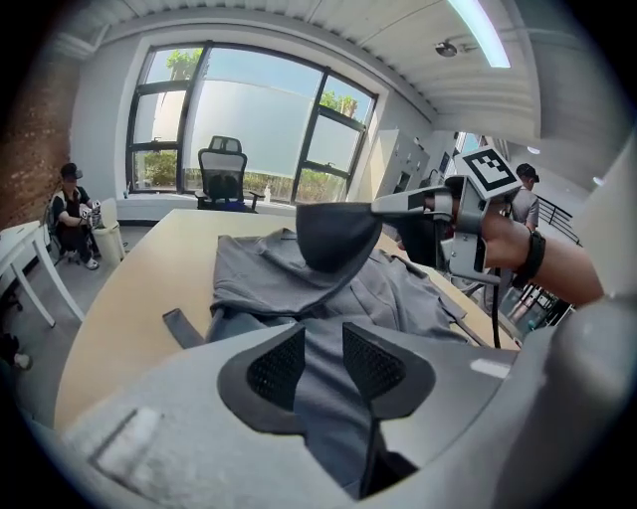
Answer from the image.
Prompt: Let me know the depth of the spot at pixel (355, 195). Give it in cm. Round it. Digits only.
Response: 225

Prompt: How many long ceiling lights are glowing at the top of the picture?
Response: There is one long glowing ceiling light.

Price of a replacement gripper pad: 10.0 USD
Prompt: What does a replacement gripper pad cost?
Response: 10.0 USD

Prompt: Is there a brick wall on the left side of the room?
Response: Yes, there is.

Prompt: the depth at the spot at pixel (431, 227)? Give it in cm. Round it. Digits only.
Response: 16

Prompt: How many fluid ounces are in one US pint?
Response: 16 fluid ounces

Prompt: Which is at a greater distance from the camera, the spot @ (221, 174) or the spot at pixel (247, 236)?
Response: spot @ (221, 174)

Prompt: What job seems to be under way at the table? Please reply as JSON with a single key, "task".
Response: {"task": "handling or folding a grey garment on a table"}

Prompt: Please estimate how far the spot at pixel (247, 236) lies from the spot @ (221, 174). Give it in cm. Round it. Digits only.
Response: 139

